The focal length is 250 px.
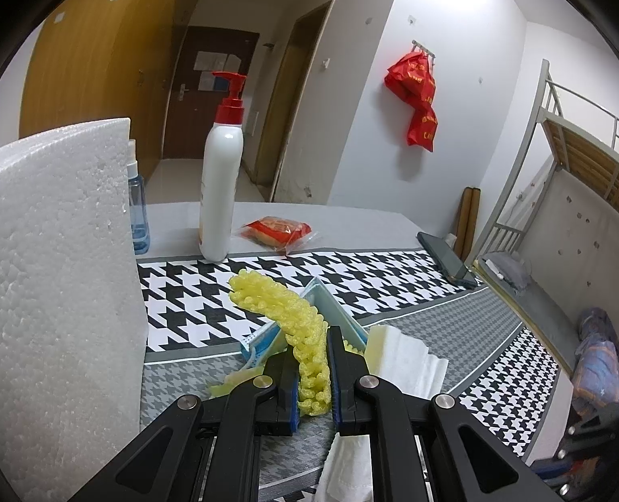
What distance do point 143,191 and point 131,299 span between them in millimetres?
152

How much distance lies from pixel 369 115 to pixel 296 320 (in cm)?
136.2

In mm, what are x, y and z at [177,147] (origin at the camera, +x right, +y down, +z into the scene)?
(-1916, -1540, 3006)

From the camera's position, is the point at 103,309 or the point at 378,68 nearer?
the point at 103,309

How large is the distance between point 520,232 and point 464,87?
1214mm

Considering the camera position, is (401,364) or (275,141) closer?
(401,364)

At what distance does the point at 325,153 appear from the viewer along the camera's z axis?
1.416 metres

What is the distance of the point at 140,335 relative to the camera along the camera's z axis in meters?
0.142

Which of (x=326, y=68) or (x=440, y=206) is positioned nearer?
(x=326, y=68)

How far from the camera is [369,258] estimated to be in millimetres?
360

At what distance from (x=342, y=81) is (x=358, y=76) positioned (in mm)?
157

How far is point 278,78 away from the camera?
2121mm

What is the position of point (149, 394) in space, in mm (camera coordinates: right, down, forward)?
(-113, 97, 123)

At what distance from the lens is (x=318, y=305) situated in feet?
0.638

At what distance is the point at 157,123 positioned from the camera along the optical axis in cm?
225.8

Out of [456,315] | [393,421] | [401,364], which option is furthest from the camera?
[456,315]

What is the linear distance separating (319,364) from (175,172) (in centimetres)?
319.3

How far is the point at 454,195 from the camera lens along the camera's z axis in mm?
1842

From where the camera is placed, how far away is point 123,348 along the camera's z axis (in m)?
0.104

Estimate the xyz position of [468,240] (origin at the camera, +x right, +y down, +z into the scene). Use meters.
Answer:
(1.496, -0.126, 1.993)

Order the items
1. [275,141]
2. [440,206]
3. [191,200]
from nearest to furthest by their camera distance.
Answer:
1. [440,206]
2. [191,200]
3. [275,141]

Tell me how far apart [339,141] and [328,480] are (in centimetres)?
140.5

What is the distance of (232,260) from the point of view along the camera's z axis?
0.275m
